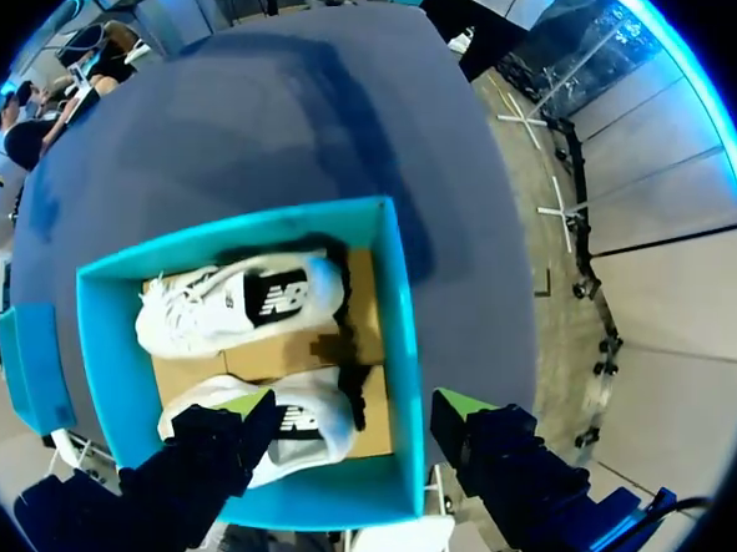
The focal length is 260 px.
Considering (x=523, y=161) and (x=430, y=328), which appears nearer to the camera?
(x=430, y=328)

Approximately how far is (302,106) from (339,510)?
0.543 m

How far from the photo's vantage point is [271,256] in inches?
9.12

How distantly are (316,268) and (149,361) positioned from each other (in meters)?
0.335

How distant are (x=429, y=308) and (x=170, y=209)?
1.364 ft

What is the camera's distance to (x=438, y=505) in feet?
3.180

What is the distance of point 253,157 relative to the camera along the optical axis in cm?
33.6

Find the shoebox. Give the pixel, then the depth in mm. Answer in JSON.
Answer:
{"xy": [402, 312], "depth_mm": 191}

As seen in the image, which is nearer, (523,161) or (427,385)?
(427,385)

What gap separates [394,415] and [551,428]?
154.7 centimetres

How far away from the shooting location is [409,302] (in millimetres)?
189

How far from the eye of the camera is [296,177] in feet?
1.105

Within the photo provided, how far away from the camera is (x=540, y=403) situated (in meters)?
1.109

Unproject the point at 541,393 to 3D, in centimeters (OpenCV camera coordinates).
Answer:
(96.5, 62.2, 111.5)

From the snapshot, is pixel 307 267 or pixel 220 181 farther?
pixel 220 181

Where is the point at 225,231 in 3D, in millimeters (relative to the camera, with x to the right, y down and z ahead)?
(-117, -38, 192)

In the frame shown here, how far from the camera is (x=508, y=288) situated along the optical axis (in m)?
0.343

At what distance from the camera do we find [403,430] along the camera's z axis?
0.223 meters
